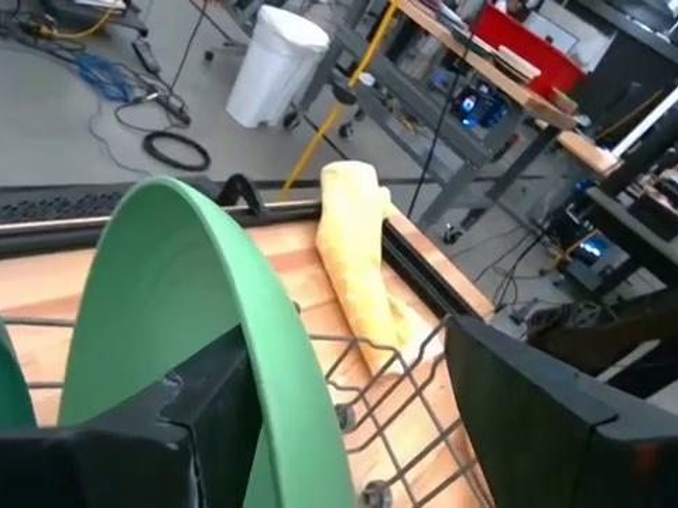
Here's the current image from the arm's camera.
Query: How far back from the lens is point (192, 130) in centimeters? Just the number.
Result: 263
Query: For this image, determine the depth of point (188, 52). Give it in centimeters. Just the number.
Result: 340
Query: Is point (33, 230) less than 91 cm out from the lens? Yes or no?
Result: Yes
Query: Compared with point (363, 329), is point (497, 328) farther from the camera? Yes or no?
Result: Yes
